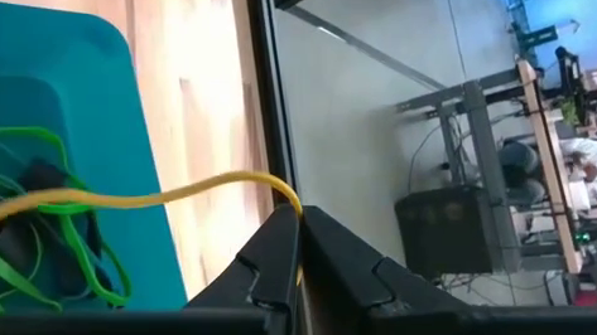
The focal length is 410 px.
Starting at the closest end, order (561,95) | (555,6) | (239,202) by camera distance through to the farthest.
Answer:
(239,202) → (561,95) → (555,6)

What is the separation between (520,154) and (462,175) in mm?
384

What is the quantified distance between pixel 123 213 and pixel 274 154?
190 millimetres

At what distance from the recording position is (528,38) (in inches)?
156.70

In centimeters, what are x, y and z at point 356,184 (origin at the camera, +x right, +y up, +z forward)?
(31.8, -9.3, 232.8)

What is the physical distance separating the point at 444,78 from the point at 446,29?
65.1 cm

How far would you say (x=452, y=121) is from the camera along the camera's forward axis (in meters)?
3.09

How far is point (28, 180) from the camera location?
206 millimetres

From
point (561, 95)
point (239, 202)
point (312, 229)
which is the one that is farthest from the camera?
point (561, 95)

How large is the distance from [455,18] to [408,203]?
295.8cm

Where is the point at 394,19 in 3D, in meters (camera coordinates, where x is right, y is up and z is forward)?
(0.767, 1.196, 3.336)

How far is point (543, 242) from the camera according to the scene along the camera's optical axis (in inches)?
108.42

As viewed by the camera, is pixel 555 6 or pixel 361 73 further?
pixel 555 6

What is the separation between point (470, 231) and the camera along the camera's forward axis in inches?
96.31

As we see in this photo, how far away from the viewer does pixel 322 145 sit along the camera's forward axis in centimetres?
213.3

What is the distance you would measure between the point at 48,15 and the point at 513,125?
3174 mm

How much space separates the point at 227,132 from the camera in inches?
14.01

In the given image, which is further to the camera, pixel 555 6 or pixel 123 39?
pixel 555 6

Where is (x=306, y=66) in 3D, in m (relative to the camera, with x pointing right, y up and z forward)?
(0.036, 0.537, 2.165)

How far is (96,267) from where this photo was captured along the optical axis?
21.0 cm

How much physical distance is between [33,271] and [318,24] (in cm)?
233.6

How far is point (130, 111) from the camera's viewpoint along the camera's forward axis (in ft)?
0.68
